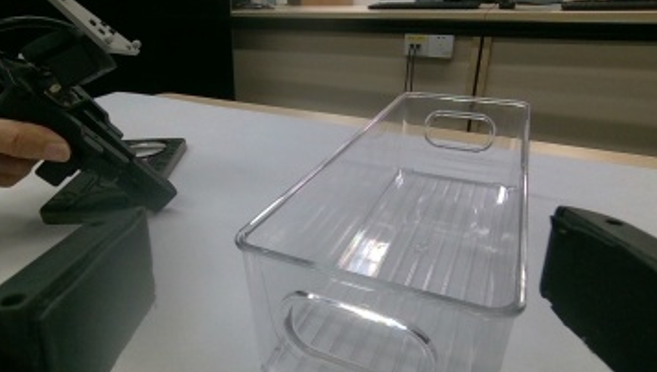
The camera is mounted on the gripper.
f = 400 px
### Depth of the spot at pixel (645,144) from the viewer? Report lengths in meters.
~1.322 meters

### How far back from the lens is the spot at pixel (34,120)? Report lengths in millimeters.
~247 millimeters

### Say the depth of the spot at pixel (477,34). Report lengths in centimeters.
~104.2 centimeters

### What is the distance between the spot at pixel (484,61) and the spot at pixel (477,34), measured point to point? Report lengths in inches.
~16.0 inches

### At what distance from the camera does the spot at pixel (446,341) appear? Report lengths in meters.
~0.125 meters

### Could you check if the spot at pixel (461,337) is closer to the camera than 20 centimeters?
Yes

